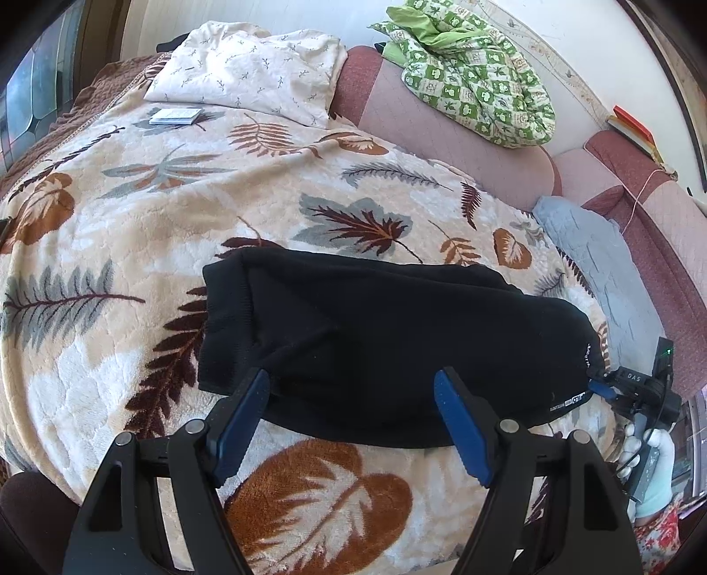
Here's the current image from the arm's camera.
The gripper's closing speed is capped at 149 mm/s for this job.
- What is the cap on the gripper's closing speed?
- 149 mm/s
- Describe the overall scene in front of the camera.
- A black piece of clothing lies on a cream blanket with brown and grey leaf patterns. Behind it are a white patterned pillow, a bundle of green and white fabric, a grey cloth and pinkish-maroon cushions. Black gripper jaws with blue pads reach in from the bottom, and a gloved hand holds another similar gripper on the right.
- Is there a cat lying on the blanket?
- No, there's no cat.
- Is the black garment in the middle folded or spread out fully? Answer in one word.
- Folded
- Estimate depth: the point at [175, 116]. (in centimetres)
- Around 30.2 centimetres.
